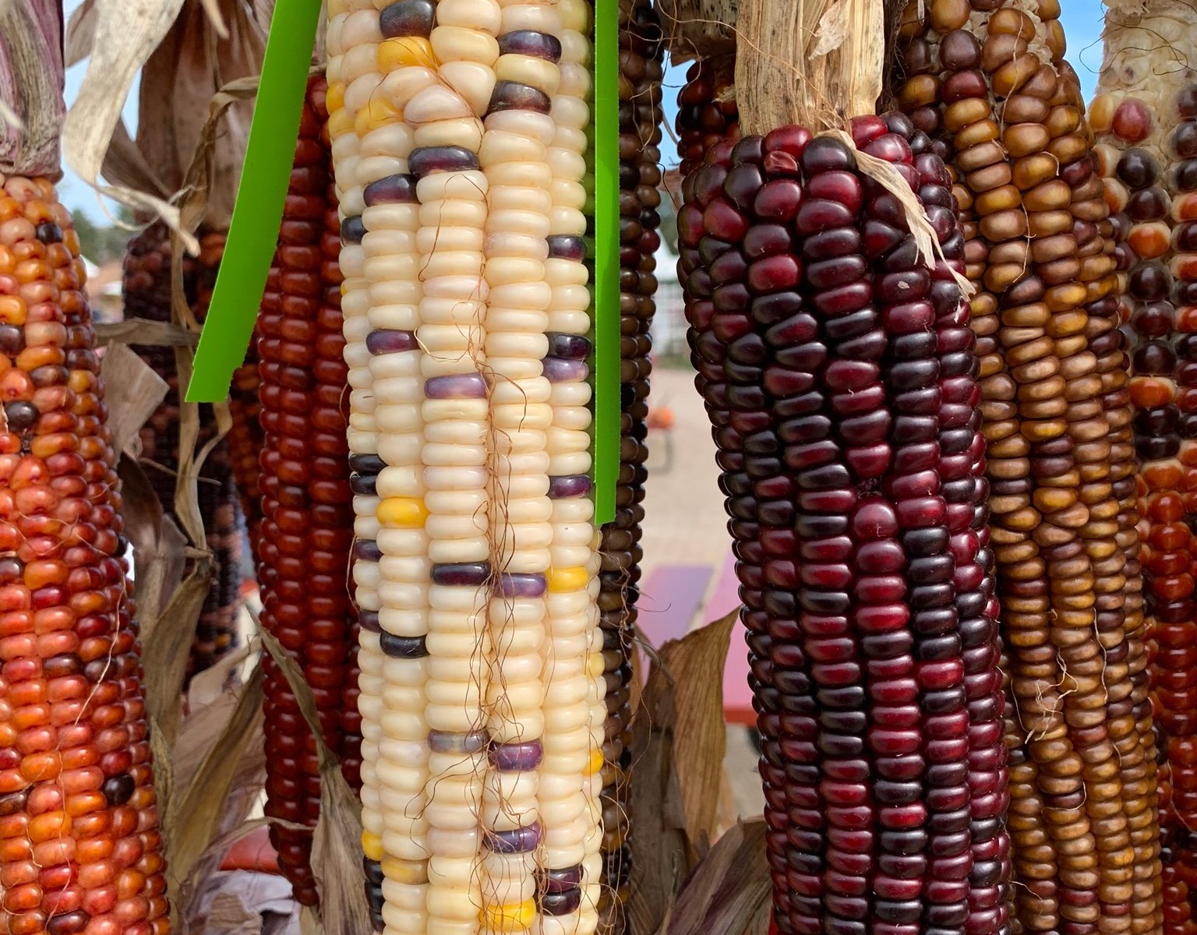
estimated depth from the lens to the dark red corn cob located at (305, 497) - 26.7 centimetres
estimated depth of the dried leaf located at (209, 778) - 30.3 centimetres
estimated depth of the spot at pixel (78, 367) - 27.0 centimetres
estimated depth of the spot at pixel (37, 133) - 26.9 centimetres
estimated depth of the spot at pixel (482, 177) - 21.8 centimetres
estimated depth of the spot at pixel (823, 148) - 21.1 centimetres
